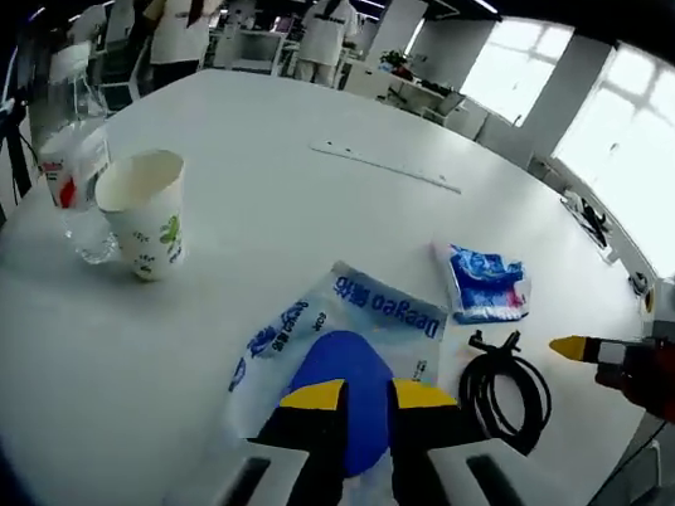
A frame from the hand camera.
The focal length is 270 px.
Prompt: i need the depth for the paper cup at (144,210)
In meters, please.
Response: 0.123 m.

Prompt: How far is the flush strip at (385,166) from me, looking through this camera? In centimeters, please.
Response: 43.0 cm.

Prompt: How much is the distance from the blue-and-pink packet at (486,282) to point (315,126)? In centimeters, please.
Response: 41.2 cm.

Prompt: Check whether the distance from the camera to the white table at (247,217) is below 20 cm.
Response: No.

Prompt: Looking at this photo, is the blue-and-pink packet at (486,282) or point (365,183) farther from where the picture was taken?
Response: Point (365,183).

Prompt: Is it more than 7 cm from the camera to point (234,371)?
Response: Yes.

